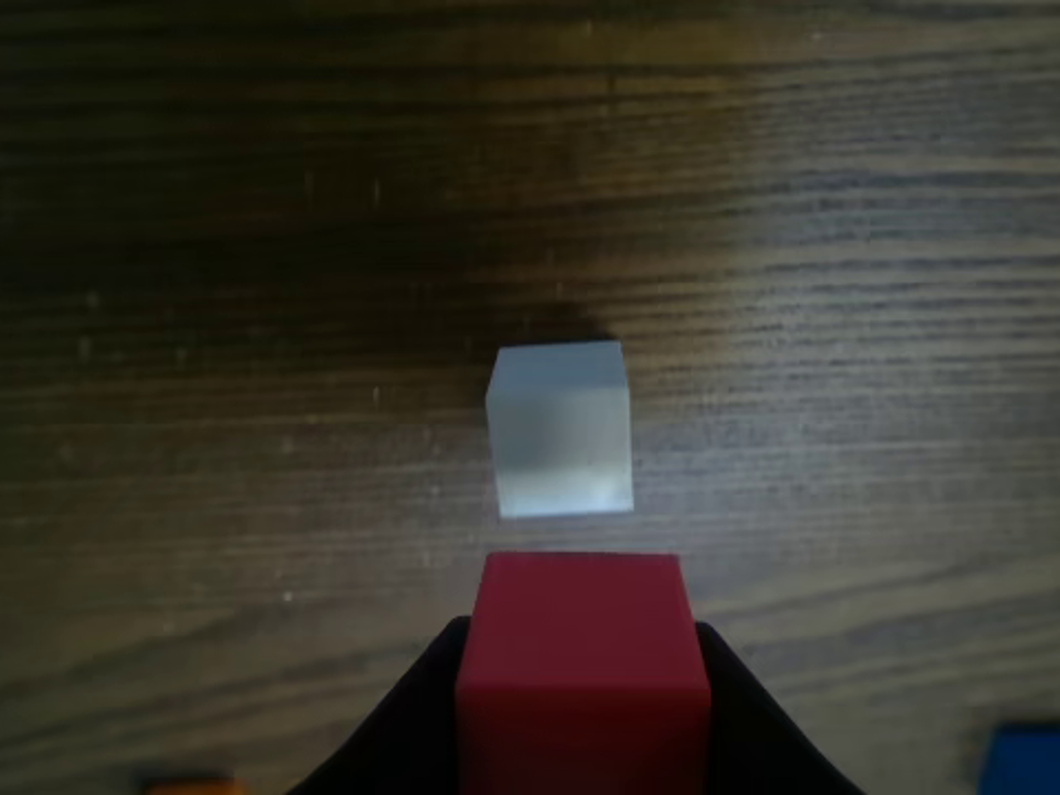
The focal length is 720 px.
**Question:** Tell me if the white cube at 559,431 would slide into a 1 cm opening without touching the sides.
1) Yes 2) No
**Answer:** 2) No

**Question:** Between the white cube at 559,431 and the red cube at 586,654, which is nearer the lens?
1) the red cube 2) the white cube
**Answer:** 1) the red cube

